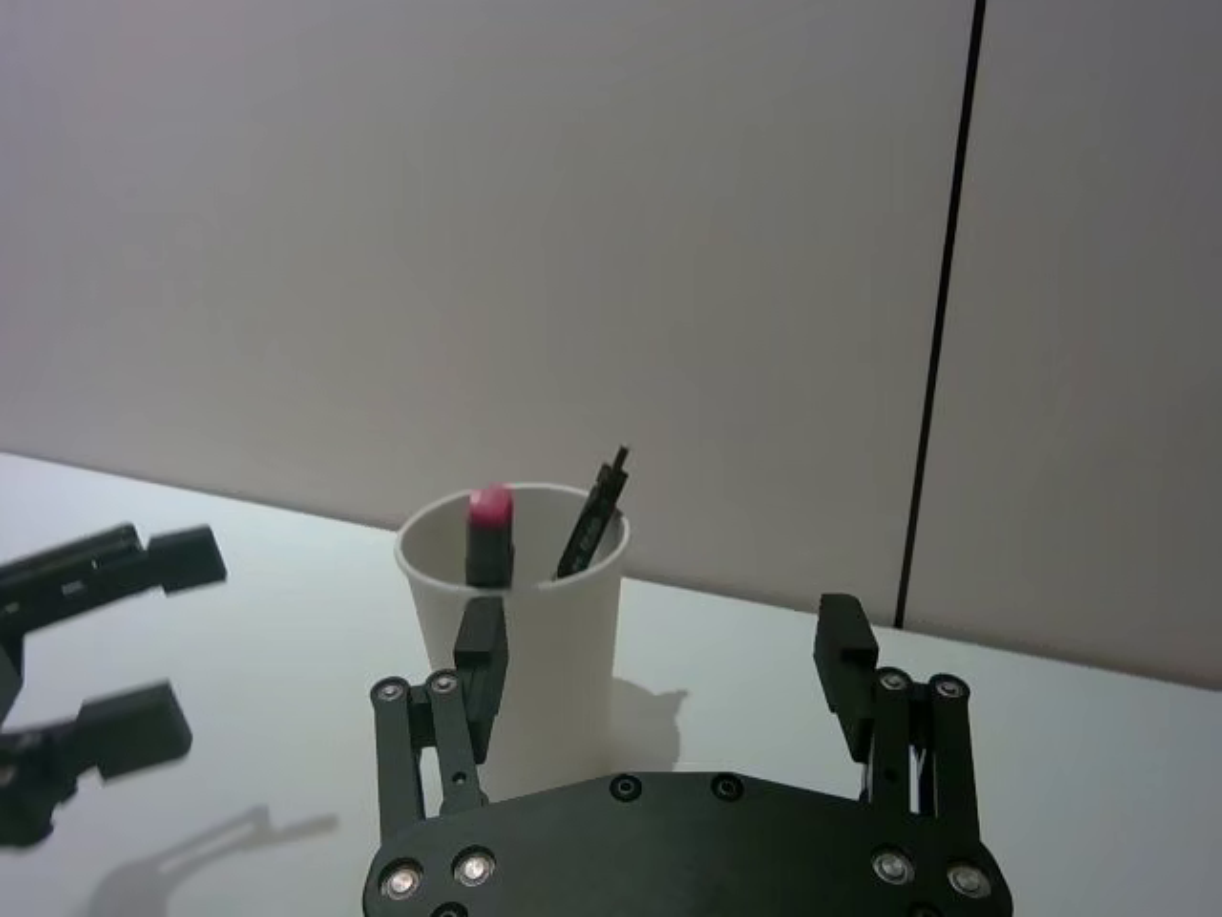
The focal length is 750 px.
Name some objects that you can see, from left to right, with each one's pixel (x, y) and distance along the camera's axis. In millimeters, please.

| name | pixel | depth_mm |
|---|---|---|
| pink and black marker | [489, 547] | 236 |
| white cup | [550, 728] | 282 |
| black pen | [600, 505] | 298 |

